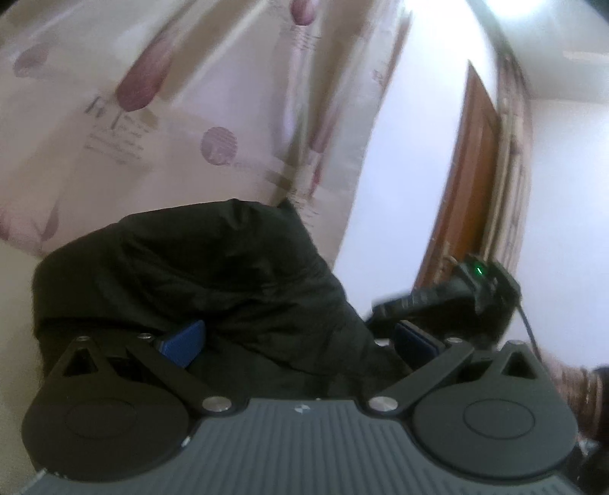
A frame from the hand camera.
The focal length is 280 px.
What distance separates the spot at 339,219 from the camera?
72.8 centimetres
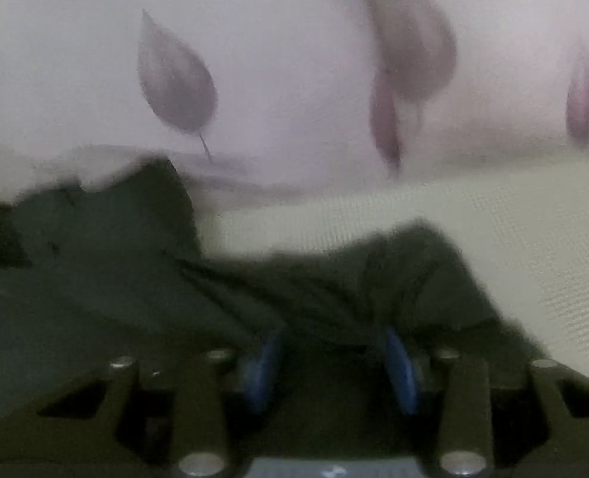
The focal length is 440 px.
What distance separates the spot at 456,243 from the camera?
24.9 centimetres
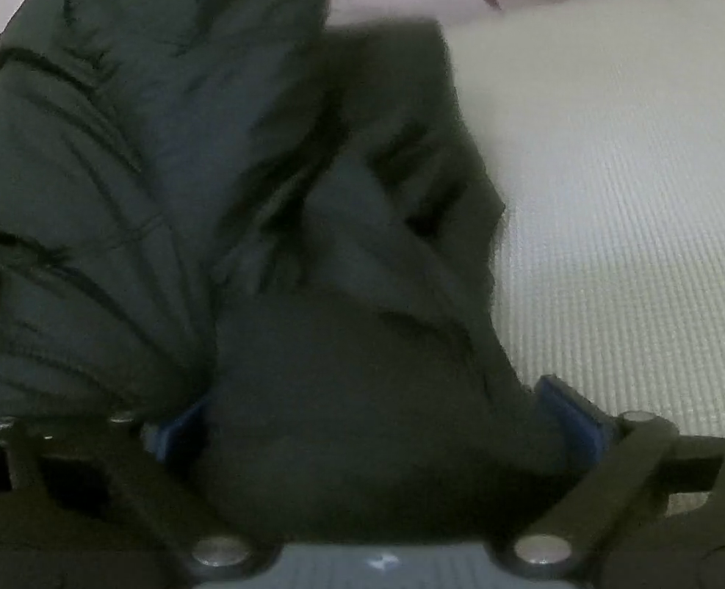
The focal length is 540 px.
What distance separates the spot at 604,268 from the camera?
18.7 centimetres
